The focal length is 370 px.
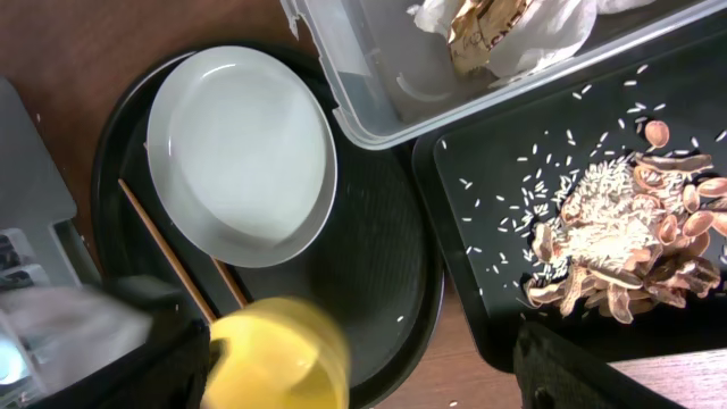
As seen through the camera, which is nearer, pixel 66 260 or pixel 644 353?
pixel 644 353

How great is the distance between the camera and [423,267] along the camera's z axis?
11.88 inches

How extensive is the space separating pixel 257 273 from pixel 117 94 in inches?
8.95

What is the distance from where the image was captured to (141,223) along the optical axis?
38.8 centimetres

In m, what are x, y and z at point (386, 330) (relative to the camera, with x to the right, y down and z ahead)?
(0.023, 0.112, 0.325)

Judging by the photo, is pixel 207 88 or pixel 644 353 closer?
pixel 644 353

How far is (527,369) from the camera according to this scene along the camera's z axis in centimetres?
8.8

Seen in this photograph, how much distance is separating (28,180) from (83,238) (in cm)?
7.9

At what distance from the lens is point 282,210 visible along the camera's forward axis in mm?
330

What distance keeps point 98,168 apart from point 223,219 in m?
0.142

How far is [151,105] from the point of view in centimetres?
34.6

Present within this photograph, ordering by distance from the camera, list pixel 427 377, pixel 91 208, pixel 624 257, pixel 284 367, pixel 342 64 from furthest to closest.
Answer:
1. pixel 91 208
2. pixel 427 377
3. pixel 284 367
4. pixel 624 257
5. pixel 342 64

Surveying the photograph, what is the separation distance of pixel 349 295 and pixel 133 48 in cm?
31.0

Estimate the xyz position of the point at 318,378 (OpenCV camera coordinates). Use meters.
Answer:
(-0.032, 0.135, 0.282)

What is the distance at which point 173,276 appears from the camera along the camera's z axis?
15.41 inches

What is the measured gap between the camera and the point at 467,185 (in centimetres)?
27.9

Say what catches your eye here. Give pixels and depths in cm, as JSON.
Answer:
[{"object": "white plate", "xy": [241, 153], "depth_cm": 33.0}, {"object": "wrapper", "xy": [483, 30], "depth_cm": 23.1}]

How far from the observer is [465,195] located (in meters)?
0.281
